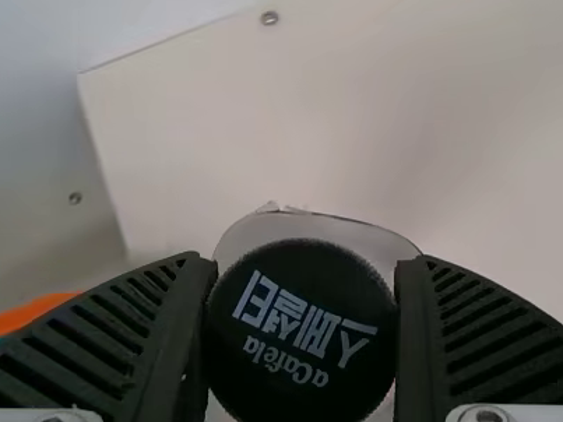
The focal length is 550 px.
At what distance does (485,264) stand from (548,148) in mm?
104

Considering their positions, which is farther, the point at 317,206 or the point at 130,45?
the point at 130,45

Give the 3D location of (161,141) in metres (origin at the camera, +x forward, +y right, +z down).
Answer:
(0.446, -0.094, -0.055)

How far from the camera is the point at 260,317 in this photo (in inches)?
4.16

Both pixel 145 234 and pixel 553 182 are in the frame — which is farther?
pixel 145 234

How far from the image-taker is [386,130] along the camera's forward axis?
1.371ft

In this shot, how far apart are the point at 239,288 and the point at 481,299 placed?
47mm

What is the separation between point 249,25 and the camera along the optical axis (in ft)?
1.539

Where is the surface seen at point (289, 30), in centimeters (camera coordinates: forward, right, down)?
(46.2, 0.8, -15.2)

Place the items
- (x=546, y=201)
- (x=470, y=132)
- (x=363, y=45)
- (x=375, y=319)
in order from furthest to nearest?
(x=363, y=45), (x=470, y=132), (x=546, y=201), (x=375, y=319)

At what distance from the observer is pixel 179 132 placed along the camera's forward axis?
0.447 metres

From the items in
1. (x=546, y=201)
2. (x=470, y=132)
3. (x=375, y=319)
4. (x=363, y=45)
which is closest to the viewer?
(x=375, y=319)

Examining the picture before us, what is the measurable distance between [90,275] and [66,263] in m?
0.031

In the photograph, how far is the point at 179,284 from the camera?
0.111m

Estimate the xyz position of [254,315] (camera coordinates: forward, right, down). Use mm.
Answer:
(106, -5, 20)

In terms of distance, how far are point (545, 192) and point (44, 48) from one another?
39.6 cm

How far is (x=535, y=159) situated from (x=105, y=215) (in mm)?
426

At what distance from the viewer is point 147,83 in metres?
0.466

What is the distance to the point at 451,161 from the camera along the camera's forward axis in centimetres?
40.1

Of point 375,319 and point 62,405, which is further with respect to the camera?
point 375,319

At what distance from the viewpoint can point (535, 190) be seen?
38.3 centimetres

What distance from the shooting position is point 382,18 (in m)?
0.451

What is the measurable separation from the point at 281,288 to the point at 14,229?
0.570m
